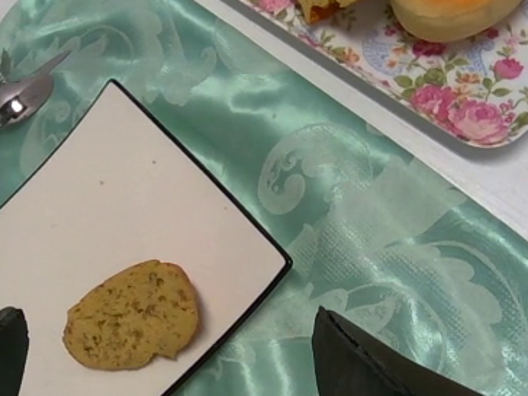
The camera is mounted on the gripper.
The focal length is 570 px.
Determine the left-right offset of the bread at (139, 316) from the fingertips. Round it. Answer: The lateral move that lines the hand up with the bread at (139, 316) is 3 cm left.
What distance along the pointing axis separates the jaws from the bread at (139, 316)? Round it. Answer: The approach depth from the fingertips to the bread at (139, 316) is about 12 cm.
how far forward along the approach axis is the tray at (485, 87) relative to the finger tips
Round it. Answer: Counting only the direction the gripper points, the tray at (485, 87) is ahead of the jaw tips by 22 cm.
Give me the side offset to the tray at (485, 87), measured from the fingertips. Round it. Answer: The side offset from the fingertips to the tray at (485, 87) works out to 18 cm right.
